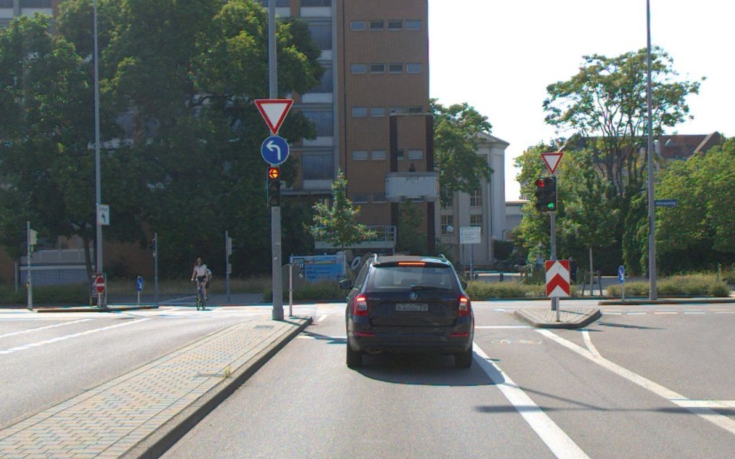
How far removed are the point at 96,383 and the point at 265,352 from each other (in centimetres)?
298

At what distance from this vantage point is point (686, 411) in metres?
9.62

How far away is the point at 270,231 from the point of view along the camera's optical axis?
202 feet

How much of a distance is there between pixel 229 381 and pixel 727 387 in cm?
575

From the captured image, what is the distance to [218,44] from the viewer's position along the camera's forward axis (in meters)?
60.9

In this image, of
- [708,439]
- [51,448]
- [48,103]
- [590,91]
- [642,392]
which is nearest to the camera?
[51,448]

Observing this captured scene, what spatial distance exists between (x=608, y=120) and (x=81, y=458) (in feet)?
234

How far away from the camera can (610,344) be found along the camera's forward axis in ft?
55.2

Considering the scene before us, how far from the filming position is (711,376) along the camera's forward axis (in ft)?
40.8

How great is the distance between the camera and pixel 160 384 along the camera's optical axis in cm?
1060

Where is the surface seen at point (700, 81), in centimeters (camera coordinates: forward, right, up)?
(7506, 2541, 1075)

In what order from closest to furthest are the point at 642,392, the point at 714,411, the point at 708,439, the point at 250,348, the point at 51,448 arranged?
1. the point at 51,448
2. the point at 708,439
3. the point at 714,411
4. the point at 642,392
5. the point at 250,348

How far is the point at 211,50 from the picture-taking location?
61597 millimetres

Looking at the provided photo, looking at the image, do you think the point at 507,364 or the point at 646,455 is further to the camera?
the point at 507,364

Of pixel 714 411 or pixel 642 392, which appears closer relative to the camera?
pixel 714 411

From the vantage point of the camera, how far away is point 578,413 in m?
9.58

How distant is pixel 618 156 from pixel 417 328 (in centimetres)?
6674

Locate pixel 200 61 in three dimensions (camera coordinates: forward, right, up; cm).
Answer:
(6099, -1011, 968)

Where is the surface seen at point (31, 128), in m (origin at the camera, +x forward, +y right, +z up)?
(58.86, -19.47, 5.55)

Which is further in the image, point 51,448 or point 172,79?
point 172,79

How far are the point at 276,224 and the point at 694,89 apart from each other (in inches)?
1374

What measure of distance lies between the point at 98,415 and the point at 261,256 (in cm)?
5870

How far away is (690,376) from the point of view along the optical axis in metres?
12.4
